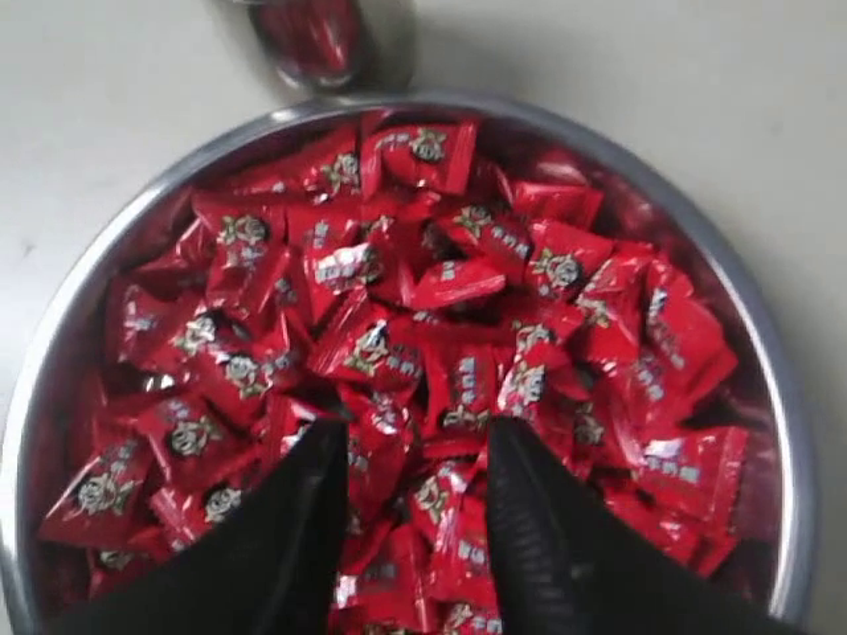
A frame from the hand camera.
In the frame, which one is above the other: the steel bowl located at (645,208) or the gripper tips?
The steel bowl located at (645,208) appears above the gripper tips in the frame.
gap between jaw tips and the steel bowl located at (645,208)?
Around 12.5 cm to the steel bowl.
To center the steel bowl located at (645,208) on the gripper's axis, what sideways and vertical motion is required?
You'd move 7.2 cm right and 2.4 cm up.
